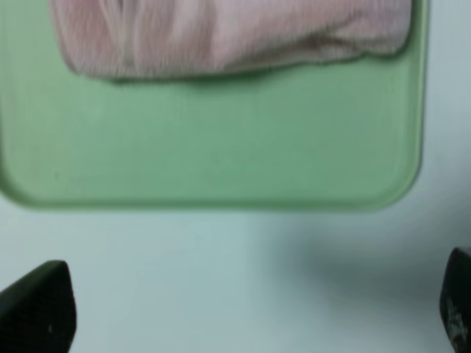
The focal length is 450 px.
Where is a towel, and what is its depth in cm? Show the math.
Pixel: (229, 37)
Endpoints: (57, 39), (405, 39)
Span in the image = 405 − 57 = 348 px
Physical span ≈ 20.0 cm
Distance from the camera = focal length × physical span / span in the image = 450 × 20.0 / 348 = 25.9 cm
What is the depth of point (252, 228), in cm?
29.0
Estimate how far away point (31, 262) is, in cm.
31.5
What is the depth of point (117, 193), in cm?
29.6
